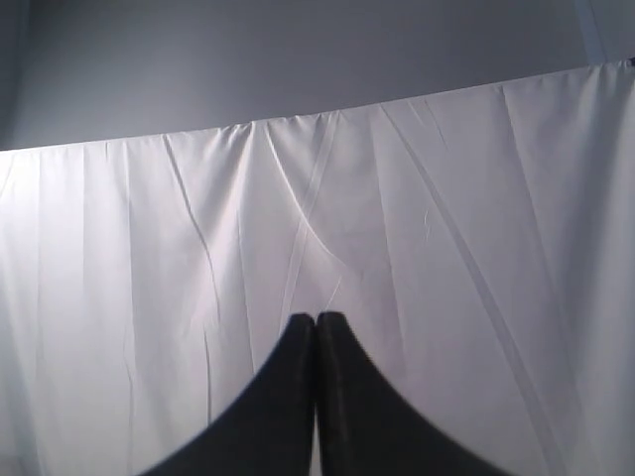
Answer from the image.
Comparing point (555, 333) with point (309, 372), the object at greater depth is point (555, 333).
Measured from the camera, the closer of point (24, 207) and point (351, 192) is point (351, 192).
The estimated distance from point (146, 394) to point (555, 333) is 0.761 m.
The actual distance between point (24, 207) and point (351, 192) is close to 0.765 m.
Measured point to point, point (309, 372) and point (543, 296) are 0.854 m apart.
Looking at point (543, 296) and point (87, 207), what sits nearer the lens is point (543, 296).
